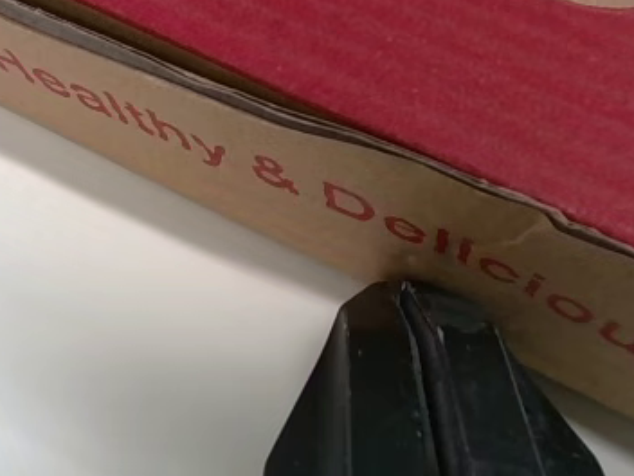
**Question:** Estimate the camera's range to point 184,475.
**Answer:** Somewhere near 96 mm.

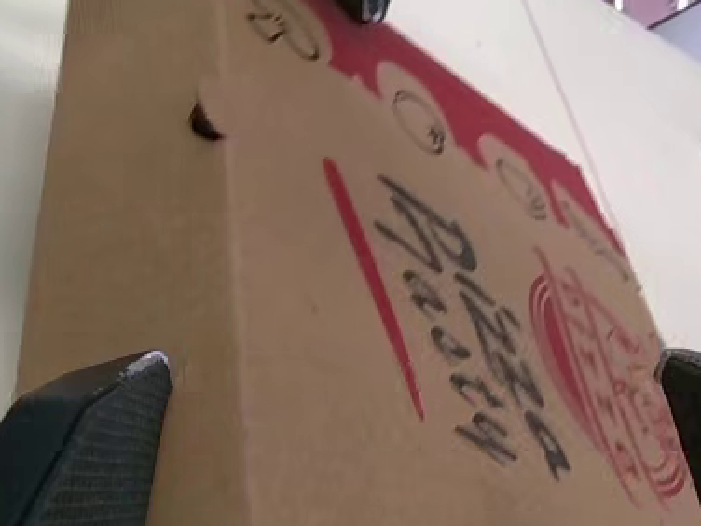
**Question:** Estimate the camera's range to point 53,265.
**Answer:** Somewhere near 128 mm.

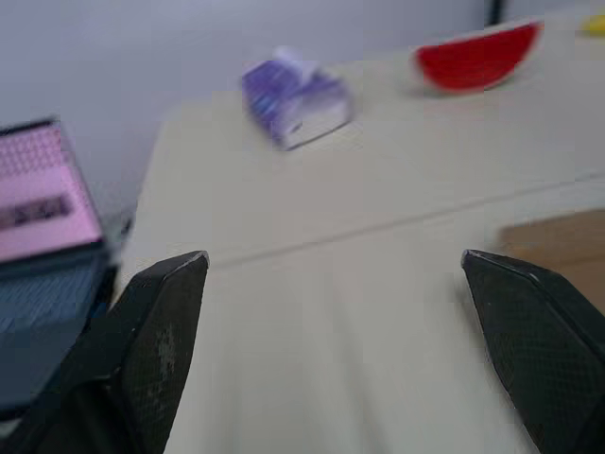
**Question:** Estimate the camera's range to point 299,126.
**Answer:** Somewhere near 450 mm.

